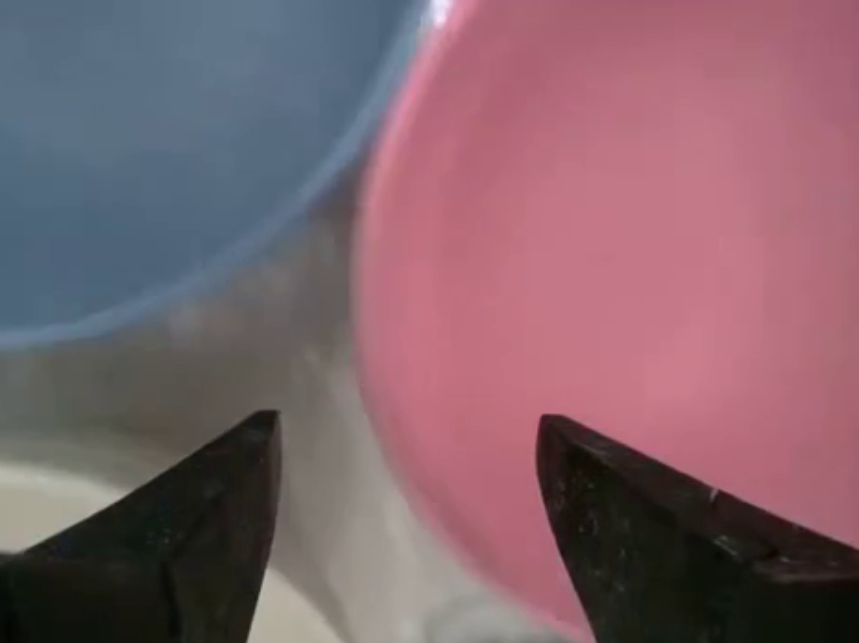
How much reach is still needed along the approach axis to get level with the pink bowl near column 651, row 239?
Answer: 0.067 m
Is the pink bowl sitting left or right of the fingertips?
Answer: right
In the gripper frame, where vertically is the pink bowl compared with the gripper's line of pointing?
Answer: 0.023 m up
